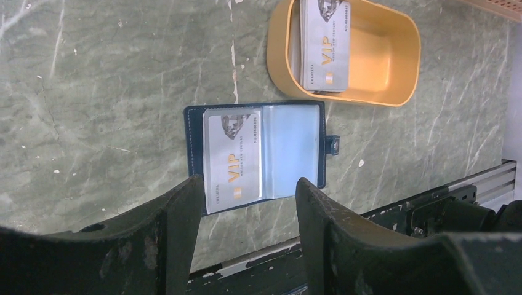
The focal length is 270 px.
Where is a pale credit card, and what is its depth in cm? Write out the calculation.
Pixel: (232, 174)
Edge pixels: (232, 108), (233, 206)
Size in pixels = sqrt((233 - 232)**2 + (206 - 108)**2) = 98 px
True size ~ 9.4 cm
Distance = focal length * true size / size in pixels = 270 * 9.4 / 98 = 25.9 cm
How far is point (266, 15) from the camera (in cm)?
25.9
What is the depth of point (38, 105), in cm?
18.6
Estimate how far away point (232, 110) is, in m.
0.243
